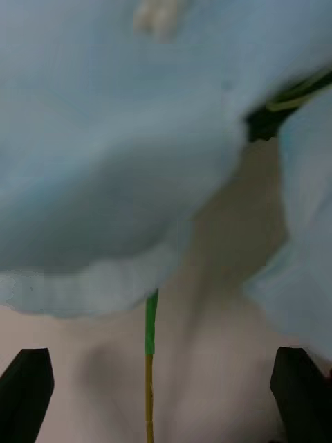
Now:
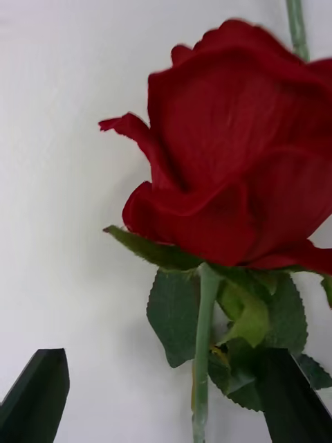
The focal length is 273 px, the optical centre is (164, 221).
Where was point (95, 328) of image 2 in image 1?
out of view
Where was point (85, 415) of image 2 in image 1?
out of view
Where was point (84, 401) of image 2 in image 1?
out of view
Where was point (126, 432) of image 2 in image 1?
out of view
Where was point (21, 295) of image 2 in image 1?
[72, 436]
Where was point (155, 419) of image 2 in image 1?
out of view
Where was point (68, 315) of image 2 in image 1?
out of view
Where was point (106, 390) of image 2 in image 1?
out of view
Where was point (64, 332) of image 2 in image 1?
out of view
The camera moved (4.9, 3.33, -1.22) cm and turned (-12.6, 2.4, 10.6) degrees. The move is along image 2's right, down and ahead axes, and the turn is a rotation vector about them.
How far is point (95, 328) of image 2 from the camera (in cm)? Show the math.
Match in image 1: out of view, so can't triangulate
Estimated depth ≈ 14.5 cm
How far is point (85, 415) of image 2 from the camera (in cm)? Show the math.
Match in image 1: out of view, so can't triangulate
Estimated depth ≈ 15.1 cm
